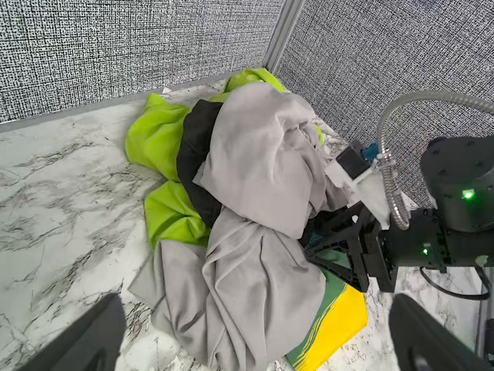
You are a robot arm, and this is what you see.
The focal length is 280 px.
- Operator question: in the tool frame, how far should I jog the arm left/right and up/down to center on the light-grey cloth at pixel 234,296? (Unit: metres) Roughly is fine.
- Left by 0.02 metres and down by 0.21 metres.
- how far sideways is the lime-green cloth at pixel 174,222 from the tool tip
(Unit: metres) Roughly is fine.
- Left by 0.11 metres.
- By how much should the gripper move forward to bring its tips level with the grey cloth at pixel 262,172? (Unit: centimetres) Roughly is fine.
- 23 centimetres.
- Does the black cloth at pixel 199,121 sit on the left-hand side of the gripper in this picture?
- Yes.
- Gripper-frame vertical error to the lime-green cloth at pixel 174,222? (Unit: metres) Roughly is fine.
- Down by 0.16 metres.
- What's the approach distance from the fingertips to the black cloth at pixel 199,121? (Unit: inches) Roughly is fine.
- 13 inches.
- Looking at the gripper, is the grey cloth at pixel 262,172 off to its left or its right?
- Right.
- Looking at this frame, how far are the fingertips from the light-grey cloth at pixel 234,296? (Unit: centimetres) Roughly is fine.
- 27 centimetres.
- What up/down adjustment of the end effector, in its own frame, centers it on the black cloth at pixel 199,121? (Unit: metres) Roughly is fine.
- Down by 0.06 metres.
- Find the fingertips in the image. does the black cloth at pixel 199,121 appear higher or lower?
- Higher.
